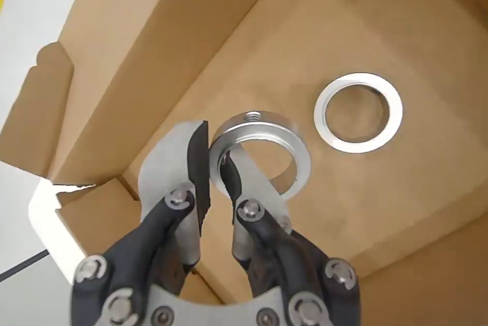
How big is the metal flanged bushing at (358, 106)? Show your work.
True size ≈ 4.9 cm
Endpoints: (358, 72), (358, 153)
Size in pixels = 153 - 72 = 81 px
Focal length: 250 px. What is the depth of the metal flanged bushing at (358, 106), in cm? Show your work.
Distance = focal length * true size / size in pixels = 250 * 4.9 / 81 = 15.1 cm
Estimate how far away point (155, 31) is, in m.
0.154
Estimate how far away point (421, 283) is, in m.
0.141
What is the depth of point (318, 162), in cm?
17.7
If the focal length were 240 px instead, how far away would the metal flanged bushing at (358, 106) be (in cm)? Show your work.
Distance = focal length * true size / size in pixels = 240 * 4.9 / 81 = 14.5 cm
